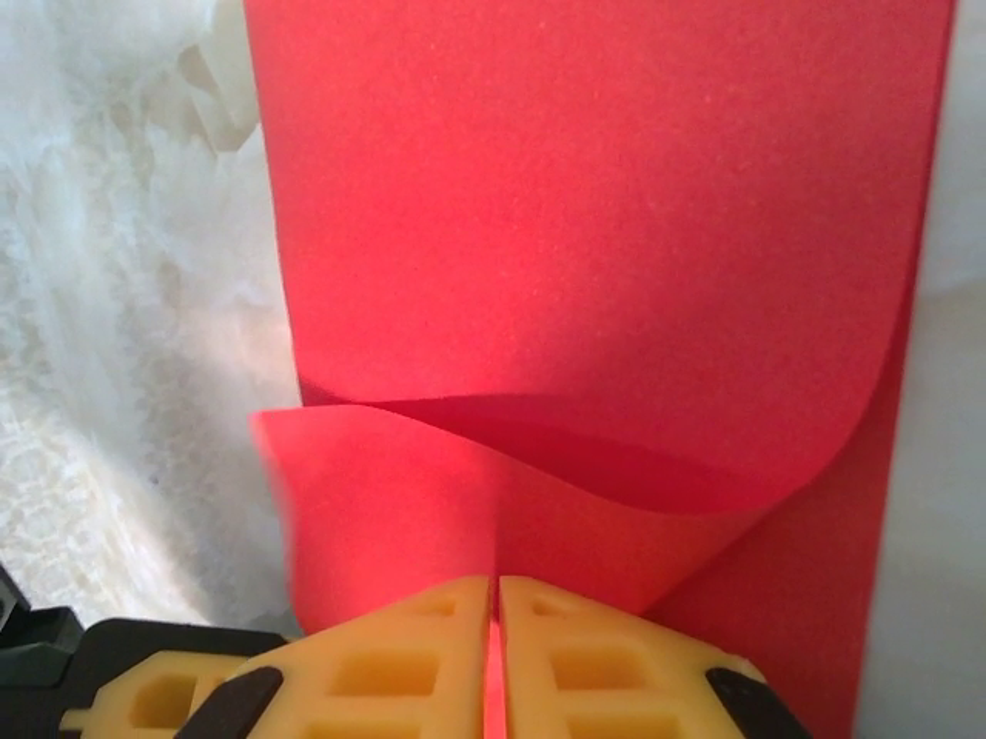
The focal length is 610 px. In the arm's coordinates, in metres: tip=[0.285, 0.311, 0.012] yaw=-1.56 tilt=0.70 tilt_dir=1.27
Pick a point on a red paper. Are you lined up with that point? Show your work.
Red paper: at (601, 239)
Spot straight below the gripper: (505, 598)
Gap right in the picture: about 0.016 m
Gap up in the picture: about 0.055 m
Picture right, in the arm's axes = (cos(yaw), sin(yaw)) = (cos(-1.56), sin(-1.56)) = (0.011, -1.000)
Picture up, in the arm's axes = (-sin(yaw), cos(yaw)) = (1.000, 0.011)
Move = gap right * picture right + gap up * picture up = 0.016 * (0.011, -1.000) + 0.055 * (1.000, 0.011) = (0.055, -0.015) m
Goal = tip + move = (0.285, 0.311) + (0.055, -0.015) = (0.340, 0.296) m
Distance to move = sqrt(0.055^2 + (-0.015)^2) = 0.057 m
Lined up (within 0.02 m)? 0.057 >= 0.02, so no
